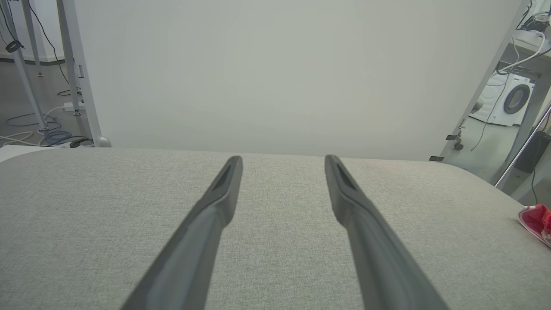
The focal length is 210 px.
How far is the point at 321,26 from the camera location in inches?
21.51

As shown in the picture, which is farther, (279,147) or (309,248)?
(279,147)

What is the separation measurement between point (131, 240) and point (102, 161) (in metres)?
0.208

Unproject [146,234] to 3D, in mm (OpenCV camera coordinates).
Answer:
(-149, 101, 240)

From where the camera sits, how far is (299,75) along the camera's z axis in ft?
1.988

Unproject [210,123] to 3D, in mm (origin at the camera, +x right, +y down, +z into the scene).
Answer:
(-202, -76, 655)

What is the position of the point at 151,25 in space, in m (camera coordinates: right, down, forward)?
(-0.308, -0.306, 0.513)

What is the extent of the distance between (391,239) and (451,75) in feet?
2.672

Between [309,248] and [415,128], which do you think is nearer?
[309,248]

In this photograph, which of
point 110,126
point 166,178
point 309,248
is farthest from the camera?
point 110,126

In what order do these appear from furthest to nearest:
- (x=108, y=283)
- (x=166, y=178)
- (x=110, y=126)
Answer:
(x=110, y=126)
(x=166, y=178)
(x=108, y=283)

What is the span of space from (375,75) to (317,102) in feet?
0.616

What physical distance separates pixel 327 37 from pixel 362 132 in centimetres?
33.1

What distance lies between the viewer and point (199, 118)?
0.645 metres

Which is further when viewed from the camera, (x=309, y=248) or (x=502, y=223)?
(x=502, y=223)

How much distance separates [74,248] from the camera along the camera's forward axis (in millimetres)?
213

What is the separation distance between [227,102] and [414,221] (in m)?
0.534

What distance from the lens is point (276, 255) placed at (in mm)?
240

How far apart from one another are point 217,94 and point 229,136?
5.42 inches

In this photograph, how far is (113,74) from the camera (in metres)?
0.563

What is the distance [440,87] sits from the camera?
0.657 meters

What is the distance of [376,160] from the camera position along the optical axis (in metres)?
0.541

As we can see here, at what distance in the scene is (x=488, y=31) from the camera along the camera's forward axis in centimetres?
57.9
